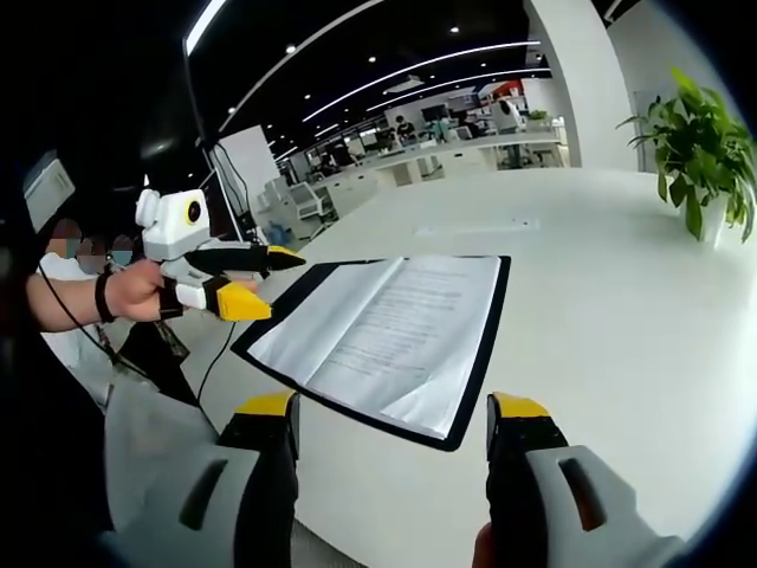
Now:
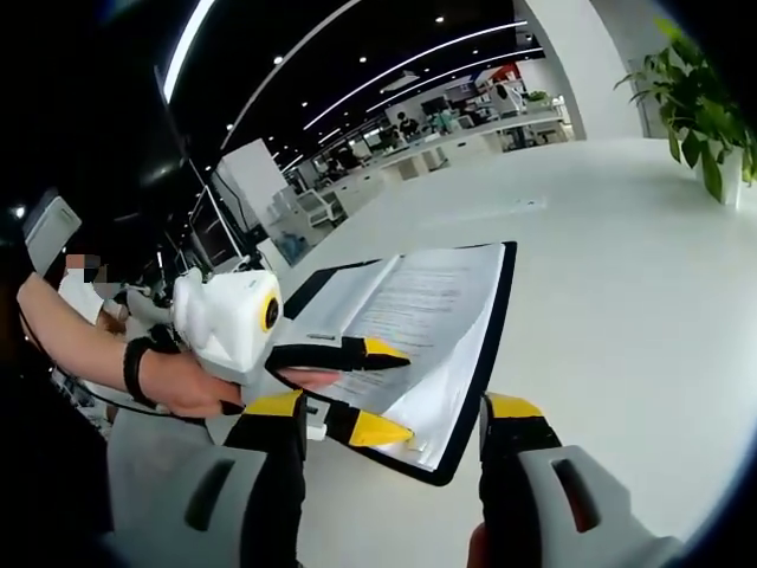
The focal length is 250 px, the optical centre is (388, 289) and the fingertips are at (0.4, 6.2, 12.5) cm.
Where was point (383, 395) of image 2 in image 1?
[392, 379]
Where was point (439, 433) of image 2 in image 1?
[443, 411]
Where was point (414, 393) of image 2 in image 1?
[420, 379]
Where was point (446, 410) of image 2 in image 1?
[450, 391]
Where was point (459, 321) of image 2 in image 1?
[461, 318]
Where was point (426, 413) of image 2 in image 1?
[430, 397]
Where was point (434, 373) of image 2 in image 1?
[439, 361]
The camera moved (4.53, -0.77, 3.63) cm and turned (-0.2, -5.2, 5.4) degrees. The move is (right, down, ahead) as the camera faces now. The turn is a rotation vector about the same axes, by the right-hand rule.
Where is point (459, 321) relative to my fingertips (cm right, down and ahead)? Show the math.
In image 1: (461, 318)
Lens distortion: small
Without the rotation = (461, 318) rotated by (0.2, 5.2, -5.4) degrees = (489, 310)
Shift in x = 489 - 459 = 30 px
Pixels from centre = 489 - 388 = 101 px
Depth = (focal length × move right - pixels from centre × move ahead) / shift = (250 × 4.53 - 101 × 3.63) / 30 = (1132.5 - 366.63) / 30 = 765.87 / 30 = 25.5 cm
Right of the camera ≈ 7.5 cm
Down from the camera ≈ 3.3 cm
From the fingertips = (right, down, depth) - fingertips = (7.5, 3.3, 25.5) - (0.4, 6.2, 12.5) = (7.1, -2.9, 13.0) cm
Is that point where the fingertips would close? no
